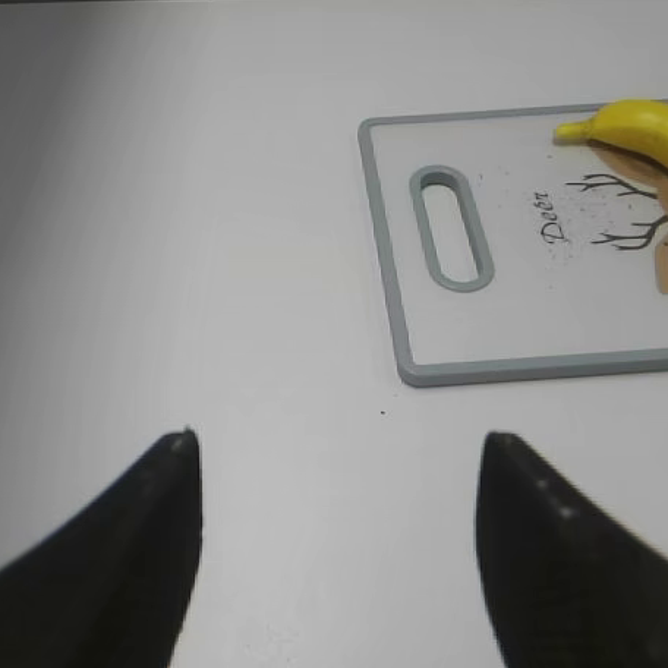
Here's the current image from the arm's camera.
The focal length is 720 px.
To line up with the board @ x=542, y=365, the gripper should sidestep right.
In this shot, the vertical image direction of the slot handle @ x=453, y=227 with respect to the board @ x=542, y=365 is up.
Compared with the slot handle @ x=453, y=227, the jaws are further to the left in the image.
